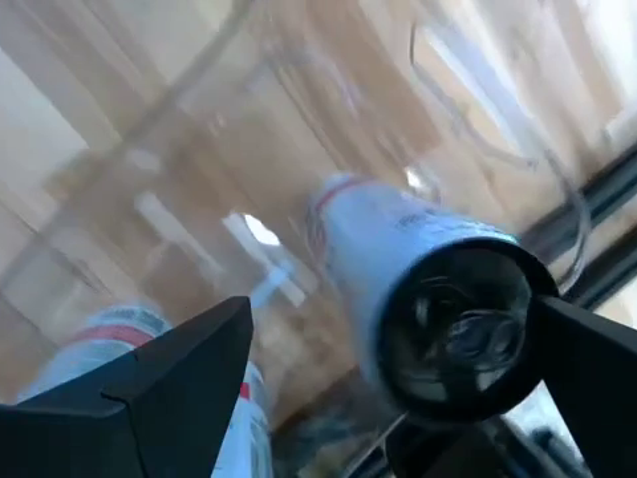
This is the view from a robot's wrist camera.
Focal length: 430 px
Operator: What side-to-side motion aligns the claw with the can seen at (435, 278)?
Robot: Around 0.4 inches right.
